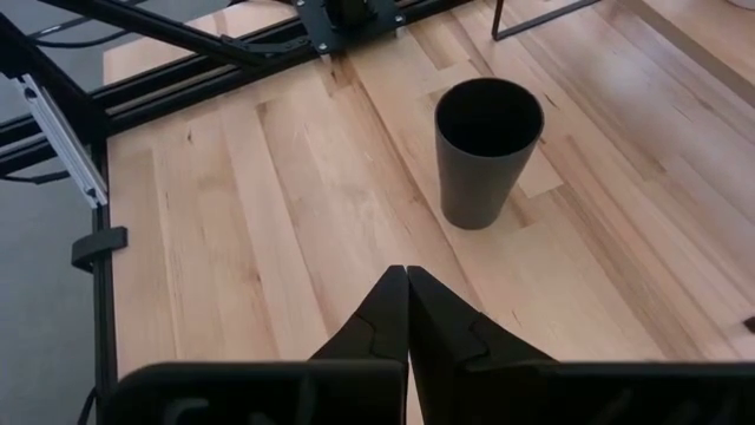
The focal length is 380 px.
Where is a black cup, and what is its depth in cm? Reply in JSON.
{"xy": [488, 111], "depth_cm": 30.9}
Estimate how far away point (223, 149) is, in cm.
46.5
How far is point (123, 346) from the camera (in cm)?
36.4
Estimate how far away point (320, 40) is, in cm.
50.0
